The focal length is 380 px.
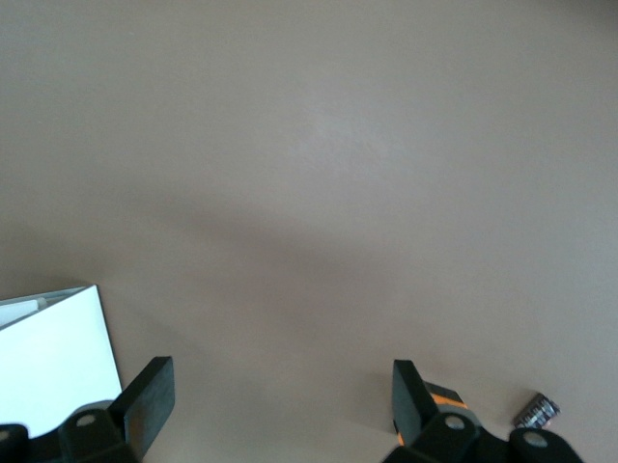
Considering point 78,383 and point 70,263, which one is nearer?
point 78,383

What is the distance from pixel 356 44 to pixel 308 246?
26.2 cm

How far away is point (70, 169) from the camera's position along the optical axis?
489 mm

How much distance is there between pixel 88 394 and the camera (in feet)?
1.548

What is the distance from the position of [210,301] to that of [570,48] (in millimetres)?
565

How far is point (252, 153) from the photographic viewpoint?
483mm

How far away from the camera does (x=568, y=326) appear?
514 millimetres

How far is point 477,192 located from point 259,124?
29.6 cm

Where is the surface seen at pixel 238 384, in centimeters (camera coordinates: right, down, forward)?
(-10.4, 21.8, 53.4)

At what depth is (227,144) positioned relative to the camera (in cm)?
48.2

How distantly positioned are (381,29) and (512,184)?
258 mm

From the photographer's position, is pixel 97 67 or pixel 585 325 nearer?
pixel 97 67

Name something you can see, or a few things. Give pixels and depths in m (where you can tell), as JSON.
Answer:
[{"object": "orange cube", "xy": [442, 400]}, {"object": "small black component", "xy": [534, 412], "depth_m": 0.520}]

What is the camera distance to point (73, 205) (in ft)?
1.630

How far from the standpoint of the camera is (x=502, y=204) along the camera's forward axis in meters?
0.489

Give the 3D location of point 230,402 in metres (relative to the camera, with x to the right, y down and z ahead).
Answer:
(-0.118, 0.247, 0.539)

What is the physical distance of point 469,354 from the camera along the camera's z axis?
52.3cm
